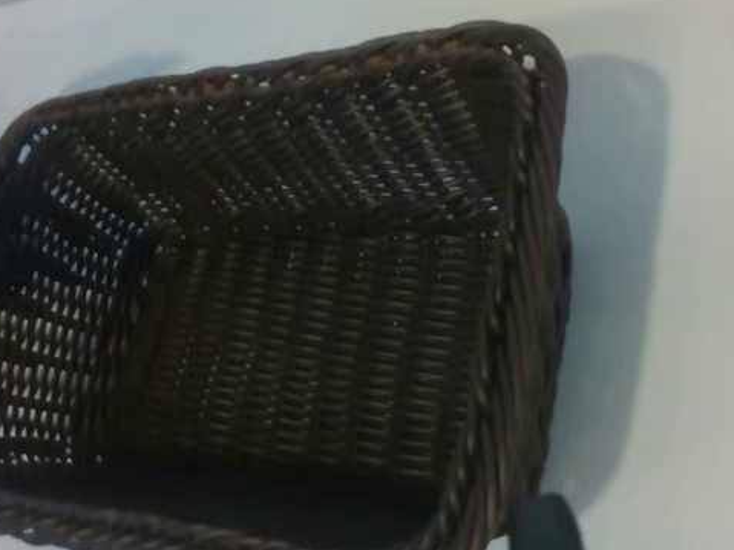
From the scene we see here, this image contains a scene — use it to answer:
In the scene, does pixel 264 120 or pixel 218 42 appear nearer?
pixel 264 120

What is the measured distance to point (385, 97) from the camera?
30.6 centimetres

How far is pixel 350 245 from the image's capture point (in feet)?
1.25

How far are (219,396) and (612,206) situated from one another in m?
0.20

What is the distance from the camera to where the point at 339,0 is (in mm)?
447

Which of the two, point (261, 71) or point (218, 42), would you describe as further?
point (218, 42)

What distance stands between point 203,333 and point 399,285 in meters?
0.11

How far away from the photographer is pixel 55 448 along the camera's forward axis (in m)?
0.38

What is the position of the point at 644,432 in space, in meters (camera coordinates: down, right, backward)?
(0.060, 0.105, -0.296)

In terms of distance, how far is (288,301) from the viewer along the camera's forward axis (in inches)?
15.03

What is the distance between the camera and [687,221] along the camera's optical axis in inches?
12.97

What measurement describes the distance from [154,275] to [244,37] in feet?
0.49

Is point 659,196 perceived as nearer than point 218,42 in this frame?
Yes

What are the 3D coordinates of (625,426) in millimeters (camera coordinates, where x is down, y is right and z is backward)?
(58, 99, -300)

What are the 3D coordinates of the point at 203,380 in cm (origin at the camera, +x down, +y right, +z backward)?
(5.1, -8.0, -38.2)

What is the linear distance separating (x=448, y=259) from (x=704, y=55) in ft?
0.49

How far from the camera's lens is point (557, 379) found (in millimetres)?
315

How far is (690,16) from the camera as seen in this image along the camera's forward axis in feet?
1.22

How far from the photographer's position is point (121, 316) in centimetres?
41.6

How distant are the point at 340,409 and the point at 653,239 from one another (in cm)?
15.2

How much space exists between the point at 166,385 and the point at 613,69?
26.5 centimetres
